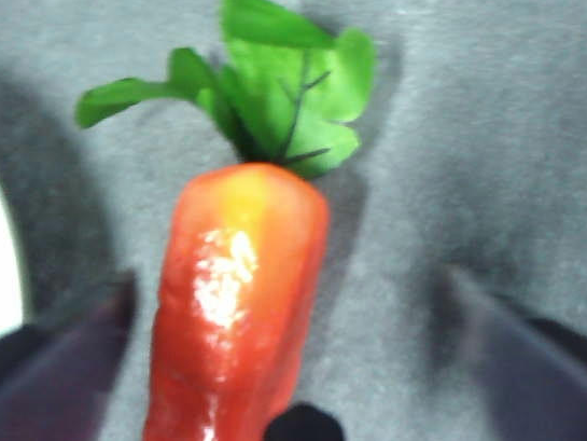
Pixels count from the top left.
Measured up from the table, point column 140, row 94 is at 3 centimeters.
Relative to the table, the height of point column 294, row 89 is 3 centimeters.
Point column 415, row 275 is 0 centimeters above the table.
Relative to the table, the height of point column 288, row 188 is 3 centimeters.
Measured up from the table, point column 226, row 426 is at 4 centimeters.
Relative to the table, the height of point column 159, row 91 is 3 centimeters.
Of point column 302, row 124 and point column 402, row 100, point column 302, row 124 is higher.
